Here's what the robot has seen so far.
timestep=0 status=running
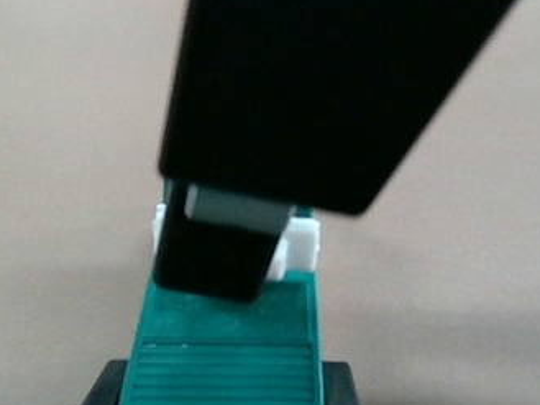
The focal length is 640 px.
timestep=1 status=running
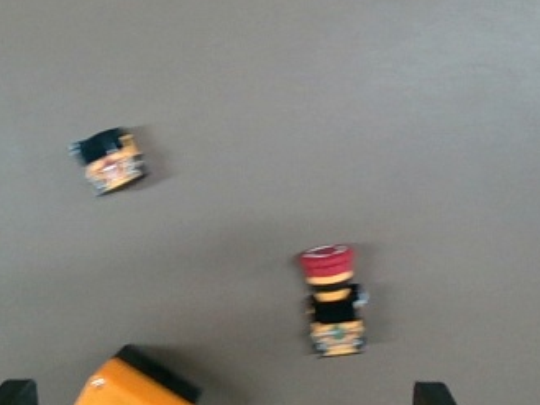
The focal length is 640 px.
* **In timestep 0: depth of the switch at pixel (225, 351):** 5.6 inches.
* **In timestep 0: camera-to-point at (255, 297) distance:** 5.7 inches.
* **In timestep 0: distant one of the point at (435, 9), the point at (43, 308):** The point at (43, 308).
